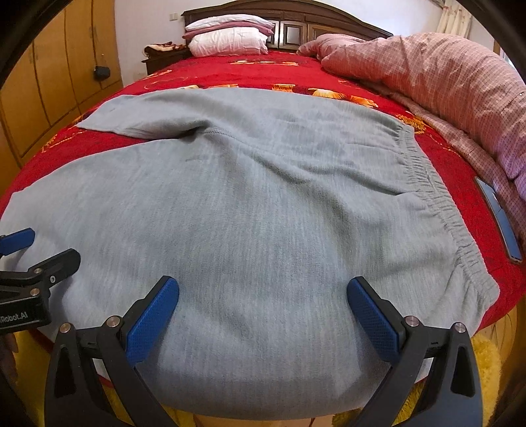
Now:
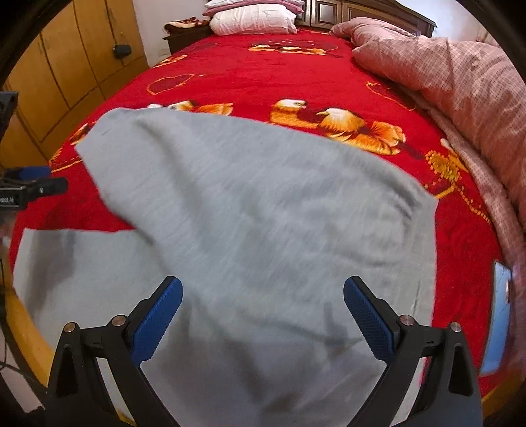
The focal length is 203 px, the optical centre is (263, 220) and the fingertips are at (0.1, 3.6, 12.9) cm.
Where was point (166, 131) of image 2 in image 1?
[185, 94]
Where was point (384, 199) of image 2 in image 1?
[374, 127]
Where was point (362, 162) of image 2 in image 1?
[352, 107]
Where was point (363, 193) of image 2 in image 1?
[358, 124]
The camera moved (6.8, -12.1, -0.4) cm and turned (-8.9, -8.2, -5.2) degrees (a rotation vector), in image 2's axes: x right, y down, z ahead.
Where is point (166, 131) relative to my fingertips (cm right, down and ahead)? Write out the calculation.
Same point in image 1: (185, 94)
Lens distortion: too large to triangulate
Depth ~ 23.4 cm
Right of the camera ~ -13.2 cm
Down from the camera ~ -12.1 cm
From the fingertips = (right, down, depth) - fingertips = (-13.2, -12.1, 23.4) - (0.1, 3.6, 12.9) = (-13.3, -15.7, 10.5) cm
Between the fingers? no
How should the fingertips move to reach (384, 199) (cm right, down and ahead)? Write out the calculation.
Same point in image 1: (374, 127)
Lens distortion: too large to triangulate
Depth ~ 17.9 cm
Right of the camera ~ 12.2 cm
Down from the camera ~ -2.1 cm
From the fingertips = (right, down, depth) - fingertips = (12.2, -2.1, 17.9) - (0.1, 3.6, 12.9) = (12.1, -5.7, 5.0) cm
Between the fingers? no
